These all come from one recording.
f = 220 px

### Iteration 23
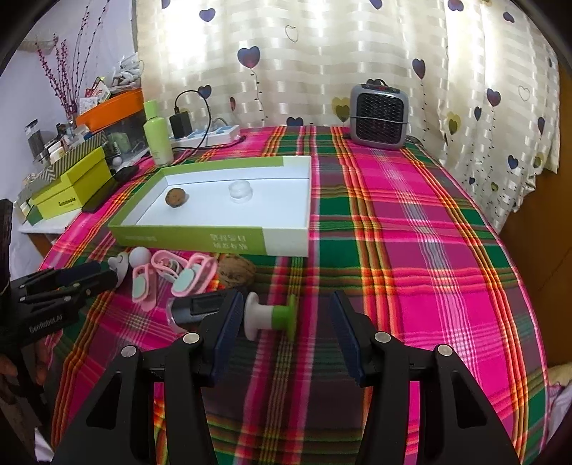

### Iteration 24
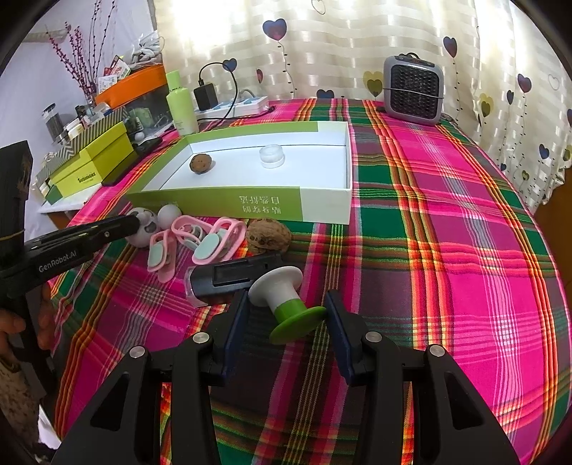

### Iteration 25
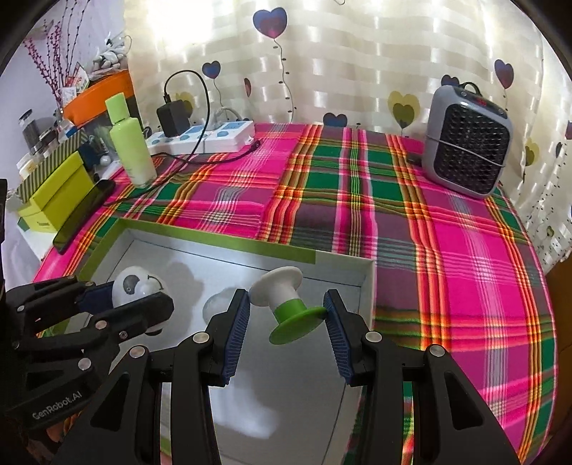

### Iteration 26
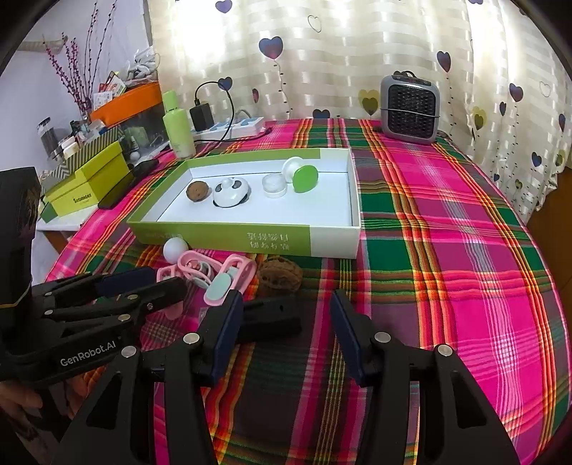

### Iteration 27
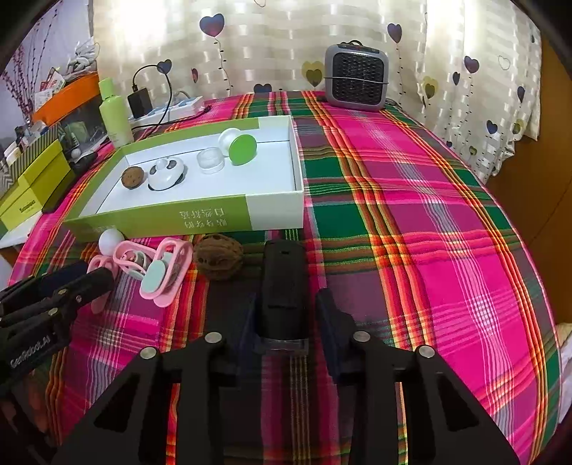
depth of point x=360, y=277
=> 135 mm.
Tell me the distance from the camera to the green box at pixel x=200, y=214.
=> 146 mm.
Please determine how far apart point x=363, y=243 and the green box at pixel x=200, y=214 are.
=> 117 mm.
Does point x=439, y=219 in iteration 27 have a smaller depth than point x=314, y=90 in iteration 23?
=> Yep.
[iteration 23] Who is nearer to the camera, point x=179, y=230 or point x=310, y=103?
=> Point x=179, y=230.
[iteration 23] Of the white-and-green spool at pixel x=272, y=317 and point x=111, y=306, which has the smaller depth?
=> The white-and-green spool at pixel x=272, y=317.
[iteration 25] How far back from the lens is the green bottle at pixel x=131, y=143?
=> 232 mm.
